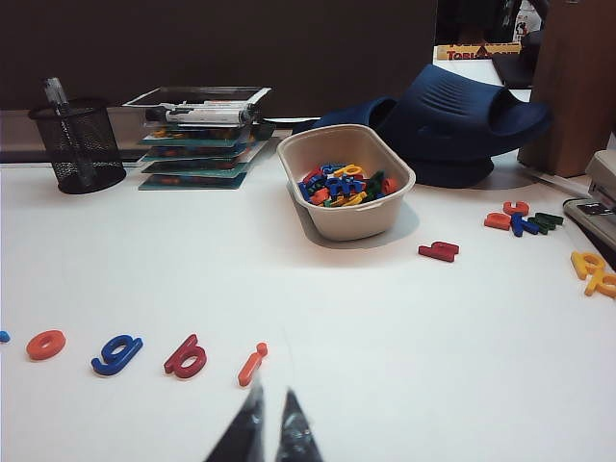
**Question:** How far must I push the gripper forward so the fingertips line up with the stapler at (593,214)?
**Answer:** 30.5 cm

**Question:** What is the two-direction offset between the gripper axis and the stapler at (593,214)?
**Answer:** Right by 26.7 cm, down by 12.3 cm

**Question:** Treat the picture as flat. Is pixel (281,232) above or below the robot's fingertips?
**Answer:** Above

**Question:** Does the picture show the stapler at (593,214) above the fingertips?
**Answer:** Yes

